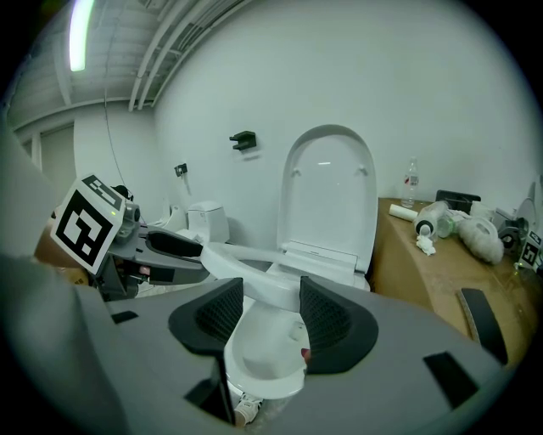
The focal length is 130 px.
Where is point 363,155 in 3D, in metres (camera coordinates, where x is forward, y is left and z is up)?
(0.352, -0.308, 0.205)

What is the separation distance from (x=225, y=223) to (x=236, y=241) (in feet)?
1.14

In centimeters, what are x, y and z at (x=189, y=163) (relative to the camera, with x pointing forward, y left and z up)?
(130.5, 97.8, 62.4)

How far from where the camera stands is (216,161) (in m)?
1.06

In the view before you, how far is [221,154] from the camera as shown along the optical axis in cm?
100.9

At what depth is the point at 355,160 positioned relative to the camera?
37.6 centimetres

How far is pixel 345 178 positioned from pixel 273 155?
52.1 centimetres

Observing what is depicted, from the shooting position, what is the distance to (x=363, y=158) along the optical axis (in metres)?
0.36

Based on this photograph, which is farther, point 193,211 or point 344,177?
point 193,211

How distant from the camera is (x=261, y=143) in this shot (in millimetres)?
793

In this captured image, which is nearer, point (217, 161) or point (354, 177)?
point (354, 177)

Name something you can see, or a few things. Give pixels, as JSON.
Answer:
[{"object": "bowl", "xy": [265, 383]}]

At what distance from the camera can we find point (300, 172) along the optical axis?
1.661ft

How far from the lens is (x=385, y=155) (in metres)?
0.47

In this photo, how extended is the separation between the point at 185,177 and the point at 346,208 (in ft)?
5.92

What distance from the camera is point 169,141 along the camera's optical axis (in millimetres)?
1421

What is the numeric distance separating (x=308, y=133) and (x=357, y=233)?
1.370 ft

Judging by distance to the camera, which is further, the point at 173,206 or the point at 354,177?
the point at 173,206
